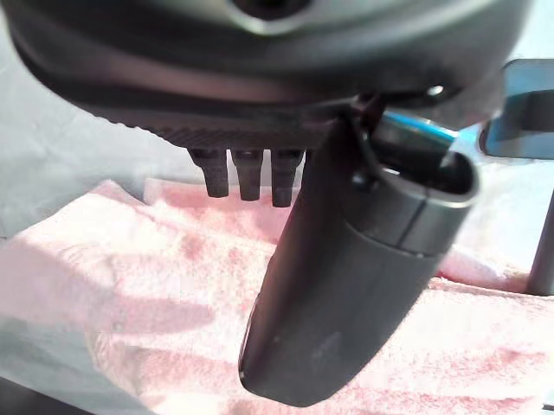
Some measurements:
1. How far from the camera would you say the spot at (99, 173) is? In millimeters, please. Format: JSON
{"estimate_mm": 256}
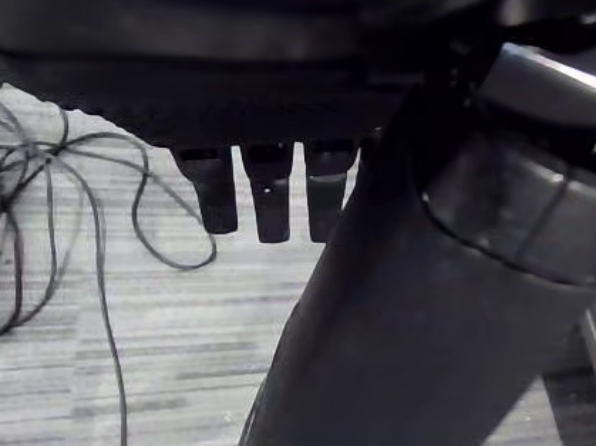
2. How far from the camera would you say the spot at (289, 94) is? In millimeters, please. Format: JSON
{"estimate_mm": 68}
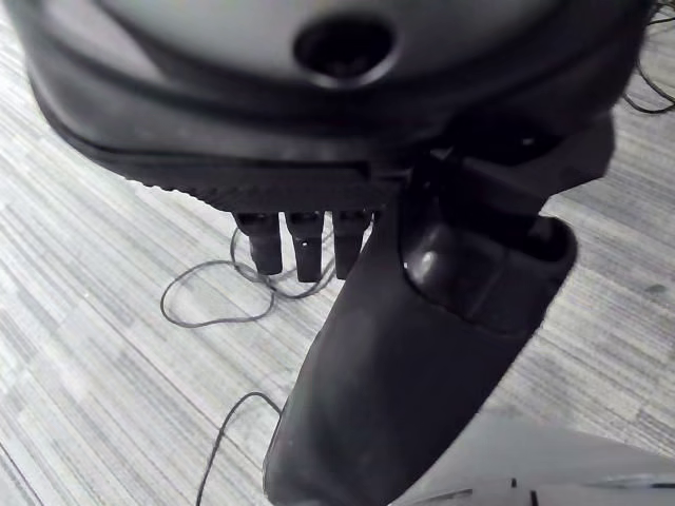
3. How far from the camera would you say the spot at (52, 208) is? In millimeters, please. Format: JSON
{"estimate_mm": 854}
